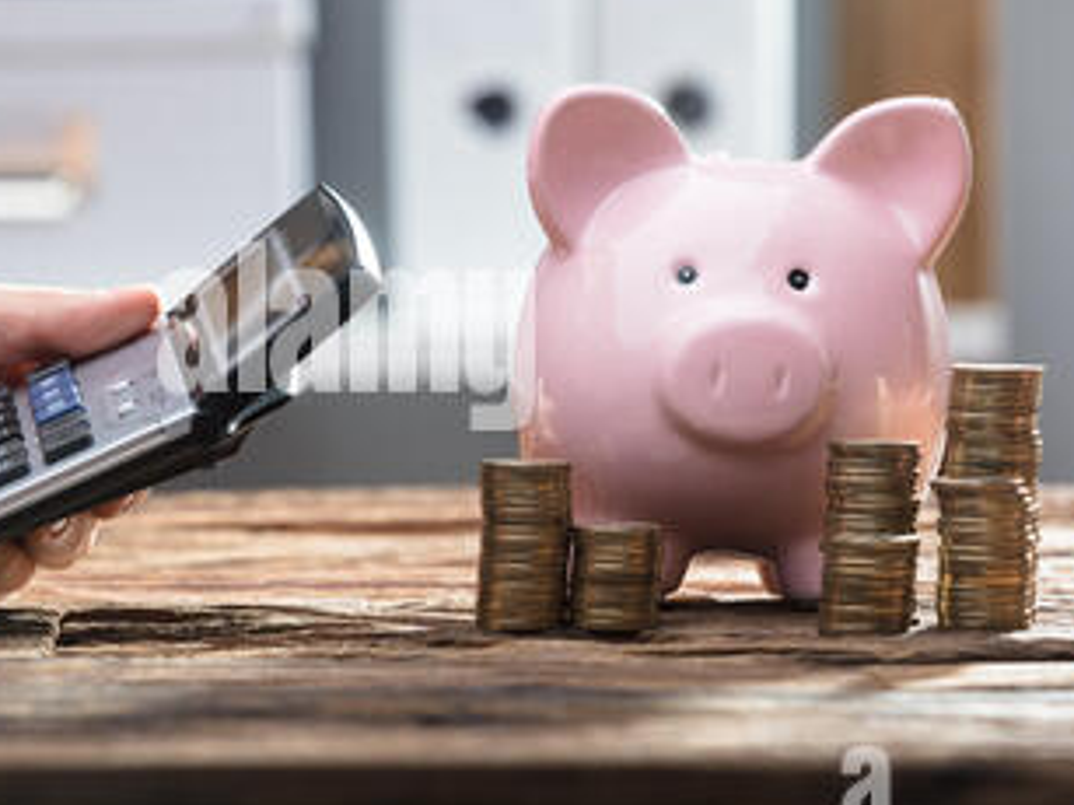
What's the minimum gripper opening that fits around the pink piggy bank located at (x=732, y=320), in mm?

The pink piggy bank located at (x=732, y=320): about 128 millimetres.

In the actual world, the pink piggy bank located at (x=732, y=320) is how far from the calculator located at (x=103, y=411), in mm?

My estimate is 158 millimetres.

